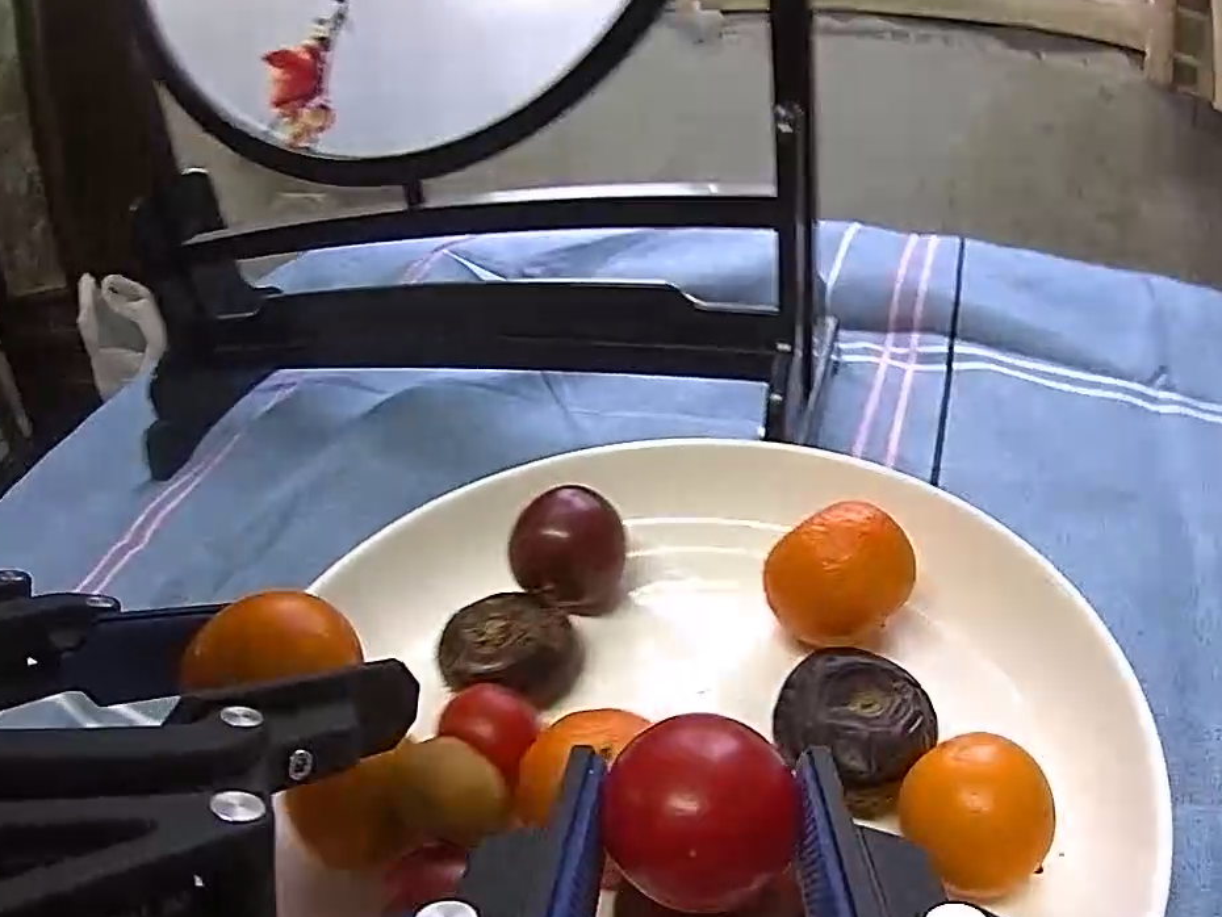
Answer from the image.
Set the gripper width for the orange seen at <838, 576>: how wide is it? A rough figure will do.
approximately 44 mm
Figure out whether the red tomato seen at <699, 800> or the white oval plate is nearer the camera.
the red tomato
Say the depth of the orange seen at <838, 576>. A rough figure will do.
approximately 225 mm
